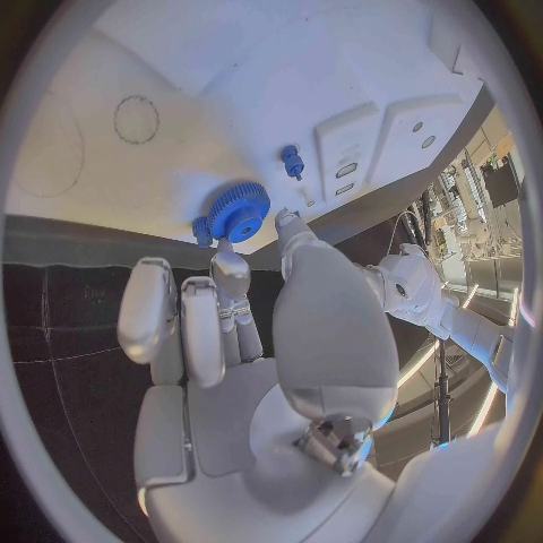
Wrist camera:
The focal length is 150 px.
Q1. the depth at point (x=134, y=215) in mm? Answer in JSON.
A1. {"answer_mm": 89}

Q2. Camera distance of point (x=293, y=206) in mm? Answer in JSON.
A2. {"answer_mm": 175}

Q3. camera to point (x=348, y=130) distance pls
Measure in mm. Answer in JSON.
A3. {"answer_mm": 85}

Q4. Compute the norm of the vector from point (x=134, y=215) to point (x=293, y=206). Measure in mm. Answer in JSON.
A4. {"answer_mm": 162}

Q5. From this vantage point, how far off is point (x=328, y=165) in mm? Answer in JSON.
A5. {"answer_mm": 117}

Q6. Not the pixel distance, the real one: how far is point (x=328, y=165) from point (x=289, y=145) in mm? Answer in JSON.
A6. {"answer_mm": 47}

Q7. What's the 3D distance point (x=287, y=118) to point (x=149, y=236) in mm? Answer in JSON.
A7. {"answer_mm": 152}

